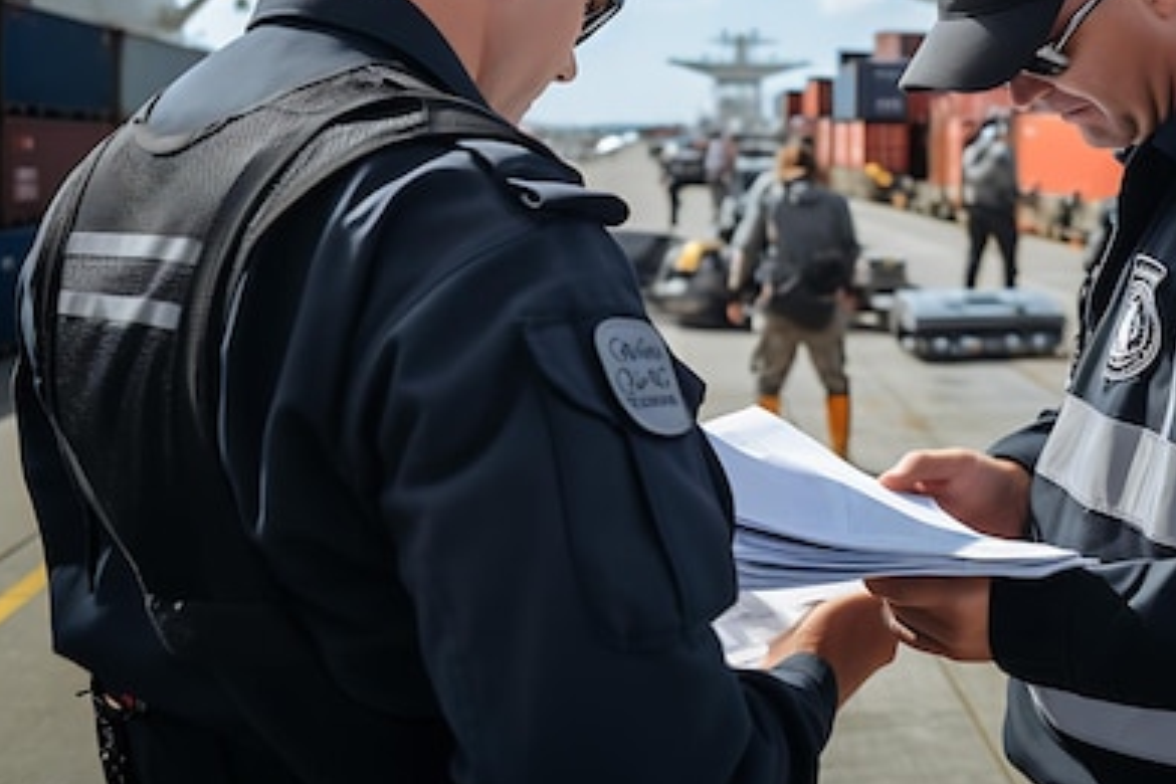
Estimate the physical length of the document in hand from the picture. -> about 0.29 m
